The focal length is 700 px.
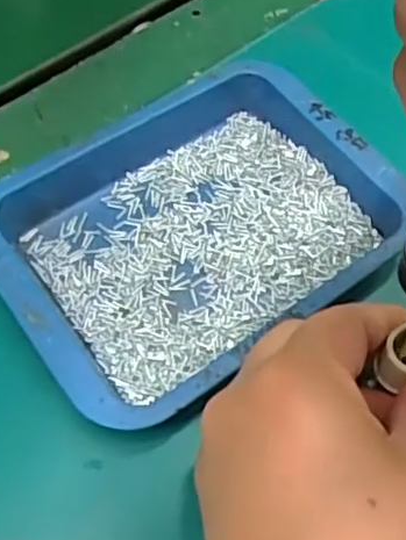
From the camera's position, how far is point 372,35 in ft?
1.174

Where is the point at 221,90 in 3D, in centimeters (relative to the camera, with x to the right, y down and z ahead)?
(0.8, -8.3, 31.6)

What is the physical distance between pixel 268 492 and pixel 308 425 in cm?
2.0

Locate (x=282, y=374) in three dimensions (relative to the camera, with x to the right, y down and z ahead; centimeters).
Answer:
(2.2, 2.8, 19.1)

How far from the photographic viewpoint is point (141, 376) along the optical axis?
262mm

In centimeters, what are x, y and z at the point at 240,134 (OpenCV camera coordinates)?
(1.7, -6.3, 31.9)

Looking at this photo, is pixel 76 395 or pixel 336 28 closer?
pixel 76 395

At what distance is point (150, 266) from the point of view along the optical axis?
288 millimetres

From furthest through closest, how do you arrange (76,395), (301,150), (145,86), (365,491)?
(145,86) → (301,150) → (76,395) → (365,491)

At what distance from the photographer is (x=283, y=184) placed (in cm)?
30.7

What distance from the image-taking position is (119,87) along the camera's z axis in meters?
0.343

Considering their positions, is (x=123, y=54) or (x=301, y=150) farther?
(x=123, y=54)

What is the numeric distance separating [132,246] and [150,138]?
0.053m

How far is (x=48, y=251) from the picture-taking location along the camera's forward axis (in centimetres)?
29.4

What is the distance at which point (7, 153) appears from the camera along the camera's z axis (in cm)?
32.0

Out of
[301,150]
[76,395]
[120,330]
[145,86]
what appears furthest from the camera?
[145,86]

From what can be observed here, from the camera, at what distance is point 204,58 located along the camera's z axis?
1.158ft

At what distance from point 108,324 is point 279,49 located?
176 millimetres

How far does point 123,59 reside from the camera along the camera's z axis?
353mm

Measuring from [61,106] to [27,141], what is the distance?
0.026m

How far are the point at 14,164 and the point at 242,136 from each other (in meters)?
0.103

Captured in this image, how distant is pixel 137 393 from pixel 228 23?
0.208 meters
